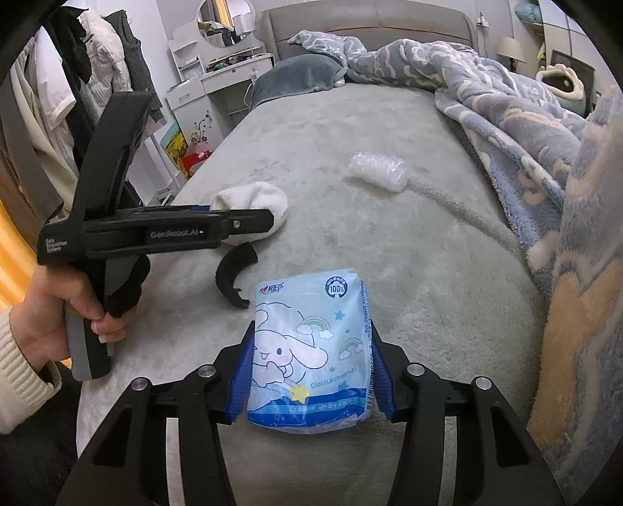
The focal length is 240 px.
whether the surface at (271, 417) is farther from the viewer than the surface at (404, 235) no
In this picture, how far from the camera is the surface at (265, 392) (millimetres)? 88mm
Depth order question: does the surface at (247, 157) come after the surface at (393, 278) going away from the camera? yes
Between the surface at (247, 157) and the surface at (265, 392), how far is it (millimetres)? 368mm
